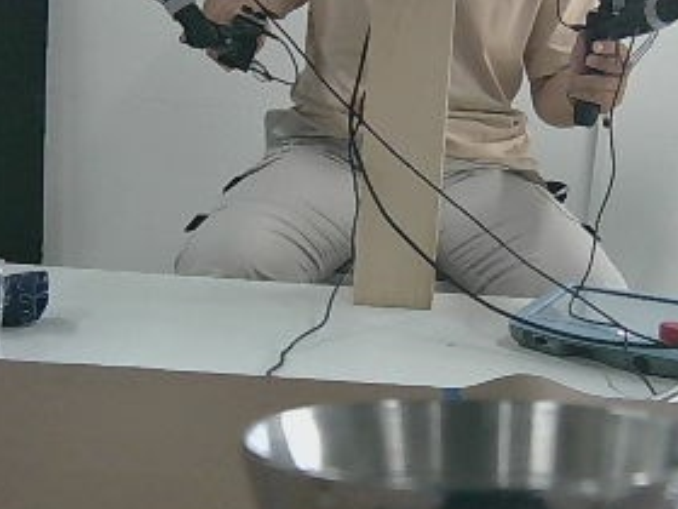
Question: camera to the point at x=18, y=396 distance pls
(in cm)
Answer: 64 cm

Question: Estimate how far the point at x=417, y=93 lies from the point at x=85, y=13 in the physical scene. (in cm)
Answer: 141 cm

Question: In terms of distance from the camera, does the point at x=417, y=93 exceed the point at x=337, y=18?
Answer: No

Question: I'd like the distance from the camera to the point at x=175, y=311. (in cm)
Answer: 124 cm

